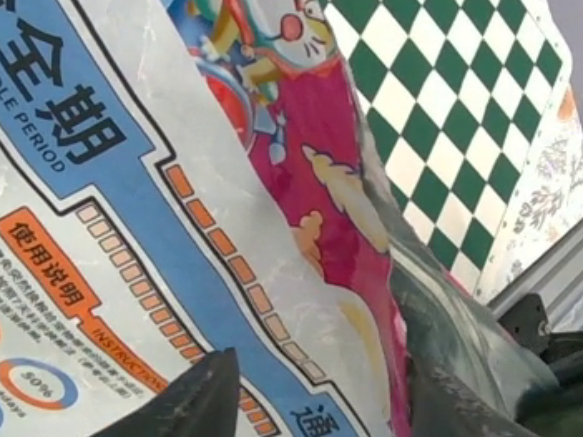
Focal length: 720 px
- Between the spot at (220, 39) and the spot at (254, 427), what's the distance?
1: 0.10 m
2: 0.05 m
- 1
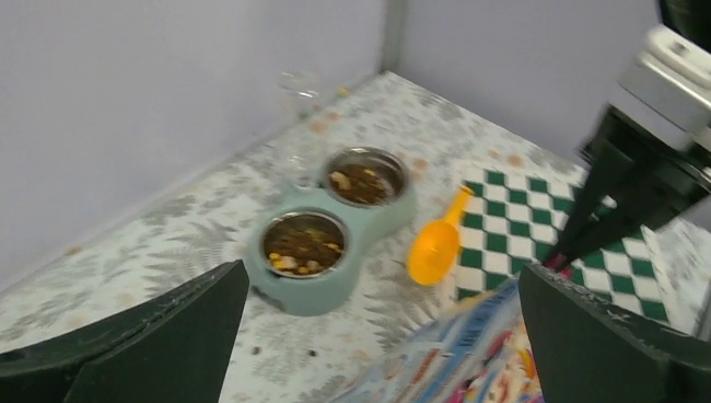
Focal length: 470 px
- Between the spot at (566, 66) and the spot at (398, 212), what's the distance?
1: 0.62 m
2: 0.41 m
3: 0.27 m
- 2
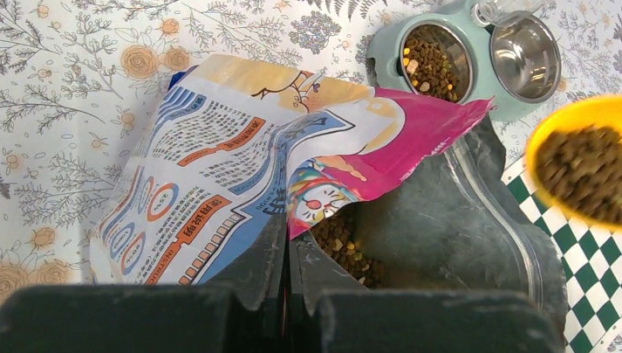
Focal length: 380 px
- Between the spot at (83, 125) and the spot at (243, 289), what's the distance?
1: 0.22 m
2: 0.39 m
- 2
